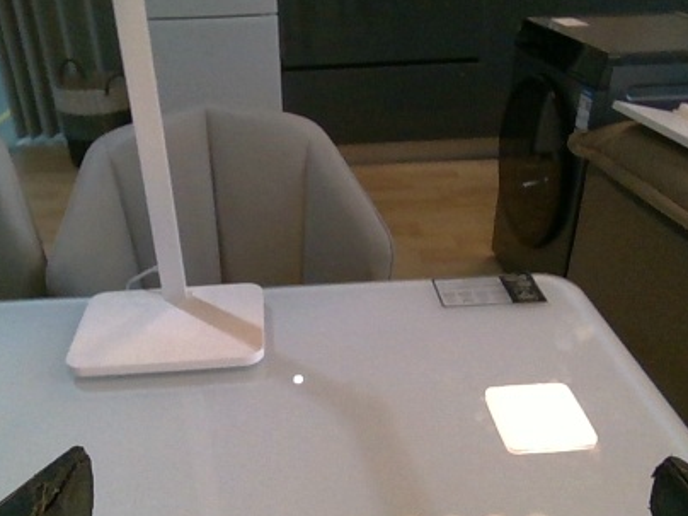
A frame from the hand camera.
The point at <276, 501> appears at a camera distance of 58 centimeters.
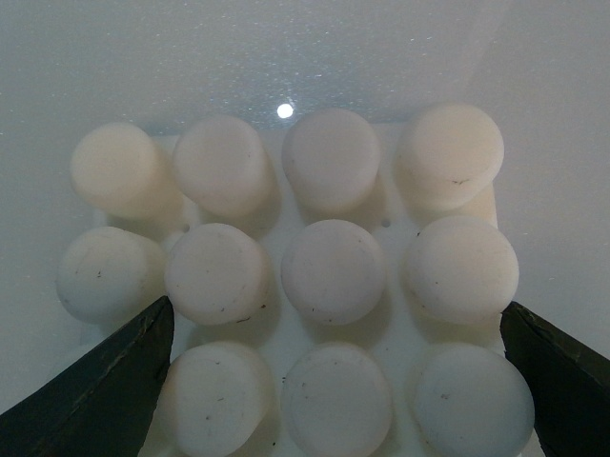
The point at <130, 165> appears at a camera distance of 10 centimeters.
